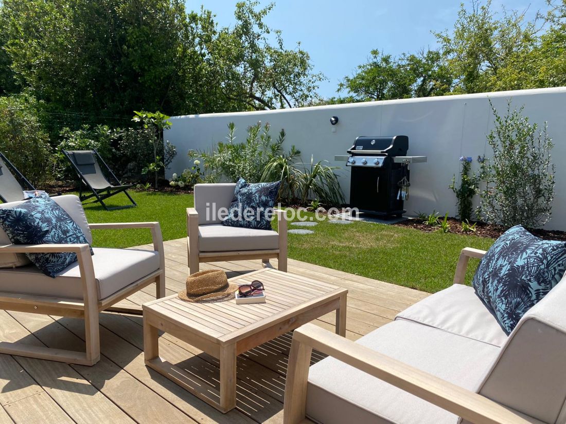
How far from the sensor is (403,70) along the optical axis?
19734 millimetres

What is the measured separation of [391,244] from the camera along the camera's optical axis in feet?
15.4

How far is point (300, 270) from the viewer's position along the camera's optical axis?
148 inches

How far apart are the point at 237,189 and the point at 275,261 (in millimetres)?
881

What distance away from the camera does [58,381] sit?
2.00 m

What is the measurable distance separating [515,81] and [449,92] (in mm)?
4925

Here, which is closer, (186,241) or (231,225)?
(231,225)

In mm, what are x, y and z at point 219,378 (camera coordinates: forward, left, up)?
(2062, 323, -847)

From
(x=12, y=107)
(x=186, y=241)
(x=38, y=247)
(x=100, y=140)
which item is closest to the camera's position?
(x=38, y=247)

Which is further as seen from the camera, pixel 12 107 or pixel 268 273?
pixel 12 107

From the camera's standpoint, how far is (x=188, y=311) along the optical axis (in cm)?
200

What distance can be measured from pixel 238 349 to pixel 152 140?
8994mm

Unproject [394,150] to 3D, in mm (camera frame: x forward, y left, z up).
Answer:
(6031, -1654, 917)

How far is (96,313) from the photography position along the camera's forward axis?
2.16 meters

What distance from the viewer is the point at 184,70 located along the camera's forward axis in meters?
13.0

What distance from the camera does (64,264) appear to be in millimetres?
2285

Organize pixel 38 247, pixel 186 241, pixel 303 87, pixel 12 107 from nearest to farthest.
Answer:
pixel 38 247 → pixel 186 241 → pixel 12 107 → pixel 303 87

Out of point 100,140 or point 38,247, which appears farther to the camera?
point 100,140

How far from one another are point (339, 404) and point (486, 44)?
57.3 ft

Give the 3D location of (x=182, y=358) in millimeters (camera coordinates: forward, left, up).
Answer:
(2221, 547, -805)

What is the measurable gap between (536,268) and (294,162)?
6.66m

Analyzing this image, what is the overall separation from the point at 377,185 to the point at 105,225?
166 inches

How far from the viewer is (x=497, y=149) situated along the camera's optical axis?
5398mm
